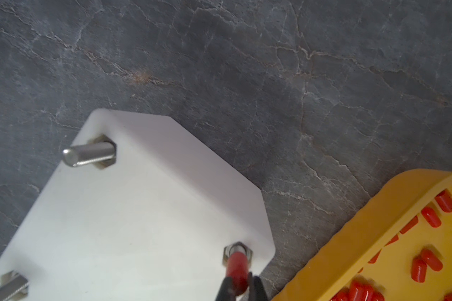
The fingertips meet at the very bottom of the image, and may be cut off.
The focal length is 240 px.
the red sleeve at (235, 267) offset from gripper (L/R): 0.2 centimetres to the left
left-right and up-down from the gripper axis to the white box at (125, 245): 5.6 centimetres to the left, then 0.1 centimetres up
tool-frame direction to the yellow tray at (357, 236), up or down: down
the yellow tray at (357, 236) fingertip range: 13.2 centimetres
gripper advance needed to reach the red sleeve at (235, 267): 0.8 centimetres
